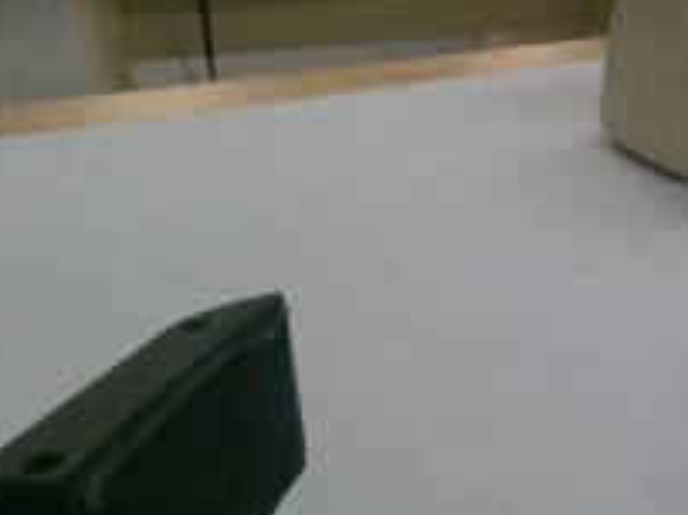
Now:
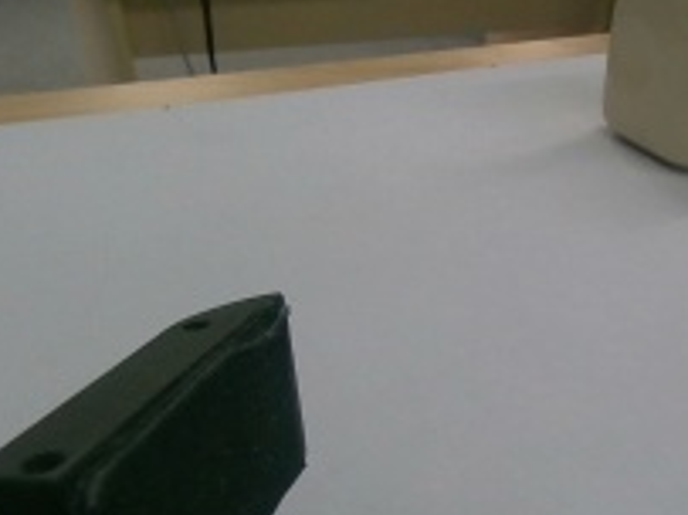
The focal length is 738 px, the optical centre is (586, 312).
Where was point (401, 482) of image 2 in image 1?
[394, 507]
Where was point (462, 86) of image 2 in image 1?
[459, 93]
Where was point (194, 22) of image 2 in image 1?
[193, 26]
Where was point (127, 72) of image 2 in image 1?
[125, 77]
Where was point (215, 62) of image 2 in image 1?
[213, 68]
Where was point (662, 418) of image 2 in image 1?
[660, 436]
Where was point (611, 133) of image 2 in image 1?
[609, 141]
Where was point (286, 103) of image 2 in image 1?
[280, 112]
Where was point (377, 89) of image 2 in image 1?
[373, 97]
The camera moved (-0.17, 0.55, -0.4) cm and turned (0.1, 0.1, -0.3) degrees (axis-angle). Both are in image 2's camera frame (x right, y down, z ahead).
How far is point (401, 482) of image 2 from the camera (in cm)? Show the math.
Match in image 1: (394, 507)
Lens distortion: small
Without the rotation = (394, 507) rotated by (-0.1, -0.1, 0.3) degrees = (392, 507)
Disparity in y = 507 - 482 = 25 px
Pixels from centre = 507 - 312 = 195 px
Depth = (focal length * move down - pixels from centre * move ahead) / disparity = (738 * 0.55 - 195 * (-0.4)) / 25 = (405.9 - (-78)) / 25 = 483.9 / 25 = 19.4 cm
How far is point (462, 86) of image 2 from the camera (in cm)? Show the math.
Match in image 1: (459, 93)
Lens distortion: small
Without the rotation = (459, 93) rotated by (-0.1, -0.1, 0.3) degrees = (459, 94)
Disparity in y = 94 - 86 = 8 px, too small to triangulate
Depth by eye ~ 45.1 cm
